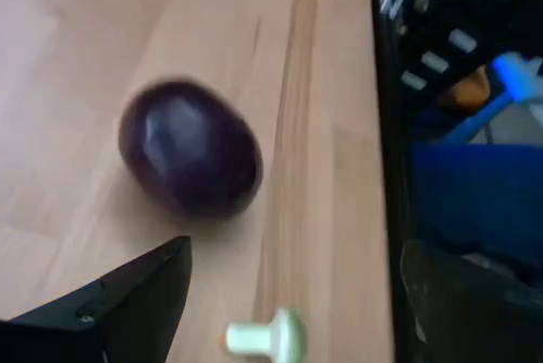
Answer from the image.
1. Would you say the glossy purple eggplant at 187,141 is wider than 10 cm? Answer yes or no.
no
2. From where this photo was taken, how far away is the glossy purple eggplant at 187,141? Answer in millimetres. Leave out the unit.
143
